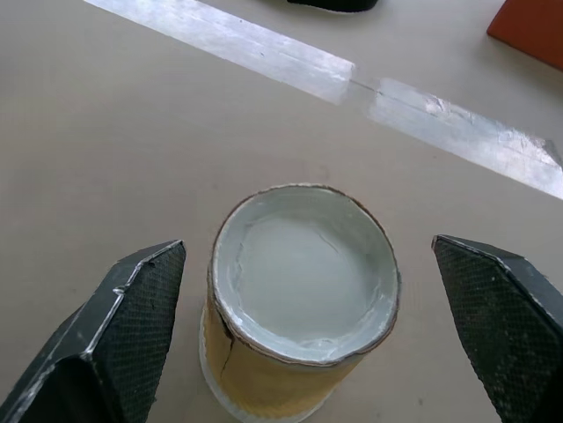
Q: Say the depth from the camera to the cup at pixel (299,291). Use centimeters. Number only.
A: 9.2
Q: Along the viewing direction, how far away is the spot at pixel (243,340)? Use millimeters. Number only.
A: 82
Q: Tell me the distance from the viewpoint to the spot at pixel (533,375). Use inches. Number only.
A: 2.4
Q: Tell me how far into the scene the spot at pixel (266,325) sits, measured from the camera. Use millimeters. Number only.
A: 85
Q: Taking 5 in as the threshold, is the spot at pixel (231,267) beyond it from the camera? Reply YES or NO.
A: NO.
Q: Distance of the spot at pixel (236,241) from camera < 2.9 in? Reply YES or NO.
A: NO.
